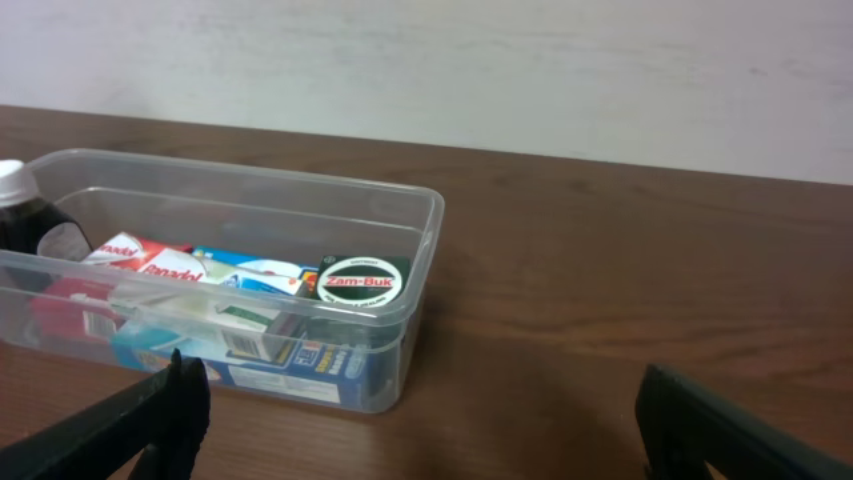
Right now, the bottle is 0.342 meters from the gripper tips.
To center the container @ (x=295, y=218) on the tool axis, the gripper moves 0.104 meters to the left and 0.058 meters down.
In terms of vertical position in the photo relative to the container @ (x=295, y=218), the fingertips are further down.
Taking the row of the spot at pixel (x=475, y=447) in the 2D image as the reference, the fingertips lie above it.
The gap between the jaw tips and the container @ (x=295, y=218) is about 0.278 meters.
